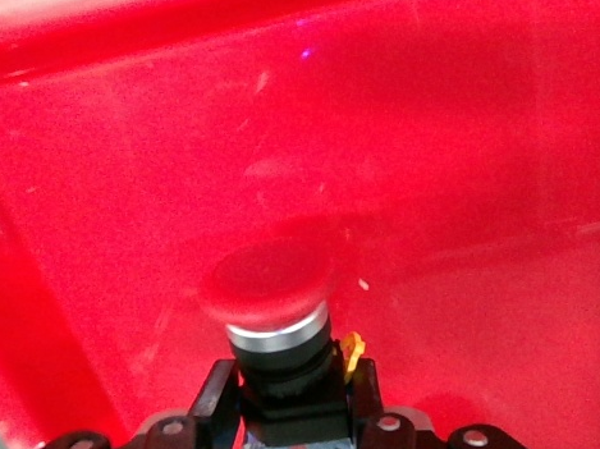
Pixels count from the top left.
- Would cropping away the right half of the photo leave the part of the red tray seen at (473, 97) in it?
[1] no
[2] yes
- 1
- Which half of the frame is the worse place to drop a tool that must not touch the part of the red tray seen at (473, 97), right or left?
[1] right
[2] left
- 1
